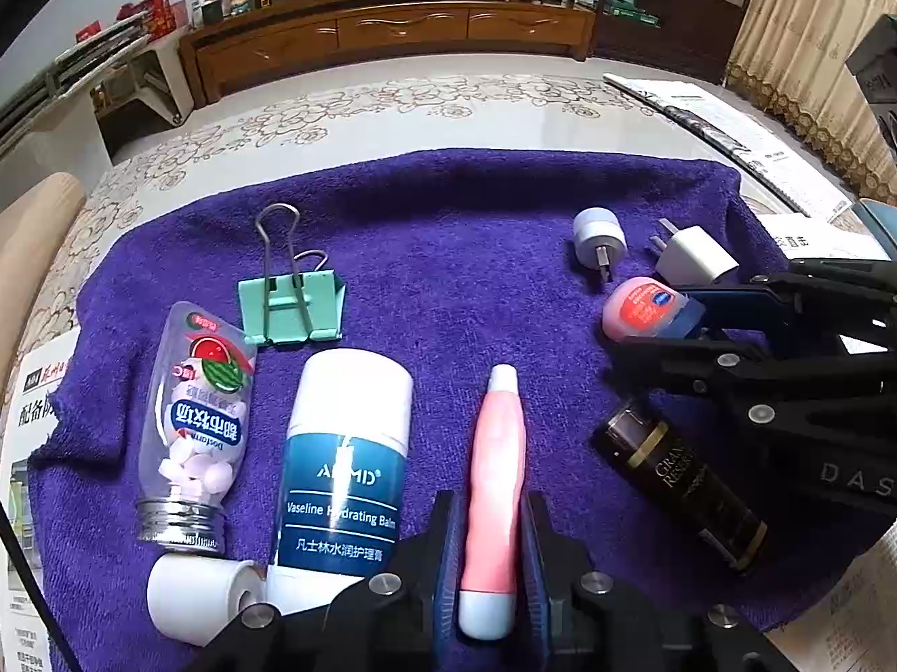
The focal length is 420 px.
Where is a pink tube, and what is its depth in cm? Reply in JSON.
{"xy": [495, 490], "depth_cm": 11.8}
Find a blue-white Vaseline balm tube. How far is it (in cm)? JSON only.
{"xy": [343, 463], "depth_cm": 9.4}
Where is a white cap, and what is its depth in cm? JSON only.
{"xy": [197, 595], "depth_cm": 8.0}
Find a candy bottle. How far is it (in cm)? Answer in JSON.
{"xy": [197, 423], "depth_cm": 10.2}
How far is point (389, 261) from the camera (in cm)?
16.9
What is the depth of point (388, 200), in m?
0.17
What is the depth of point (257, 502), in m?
0.12
